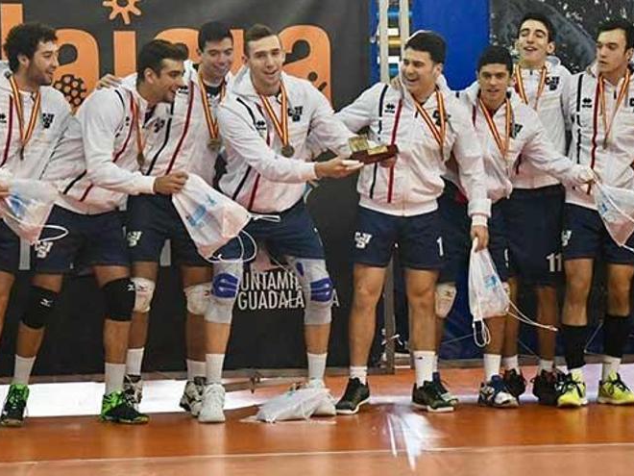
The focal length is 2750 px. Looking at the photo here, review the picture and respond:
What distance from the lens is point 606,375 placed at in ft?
47.0

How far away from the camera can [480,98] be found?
14.4 meters

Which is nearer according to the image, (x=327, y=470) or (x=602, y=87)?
(x=327, y=470)

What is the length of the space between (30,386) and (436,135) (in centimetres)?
364

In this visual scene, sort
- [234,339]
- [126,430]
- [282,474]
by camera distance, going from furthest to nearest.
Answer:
[234,339] → [126,430] → [282,474]

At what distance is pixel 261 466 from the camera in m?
10.6

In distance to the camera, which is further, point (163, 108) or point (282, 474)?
point (163, 108)

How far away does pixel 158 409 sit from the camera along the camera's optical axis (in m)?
14.6

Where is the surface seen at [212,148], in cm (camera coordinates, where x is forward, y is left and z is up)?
(1393, 53, 45)

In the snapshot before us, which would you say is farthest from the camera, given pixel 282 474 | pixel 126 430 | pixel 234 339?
pixel 234 339

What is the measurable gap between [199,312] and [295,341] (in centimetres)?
133

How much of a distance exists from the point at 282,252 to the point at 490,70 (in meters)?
1.43

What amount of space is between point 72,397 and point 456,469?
6078 mm

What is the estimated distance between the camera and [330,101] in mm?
15076

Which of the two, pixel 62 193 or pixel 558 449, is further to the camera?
pixel 62 193

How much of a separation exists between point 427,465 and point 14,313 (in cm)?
488

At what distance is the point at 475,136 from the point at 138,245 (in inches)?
72.6

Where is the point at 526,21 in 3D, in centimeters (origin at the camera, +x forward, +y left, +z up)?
(1463, -112, 115)

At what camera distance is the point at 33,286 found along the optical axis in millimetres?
13501

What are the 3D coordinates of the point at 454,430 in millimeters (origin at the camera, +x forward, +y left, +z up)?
(12367, -621, -865)

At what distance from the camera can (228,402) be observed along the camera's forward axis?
15.1 meters

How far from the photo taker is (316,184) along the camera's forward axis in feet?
48.8

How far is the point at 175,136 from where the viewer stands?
13.8 meters
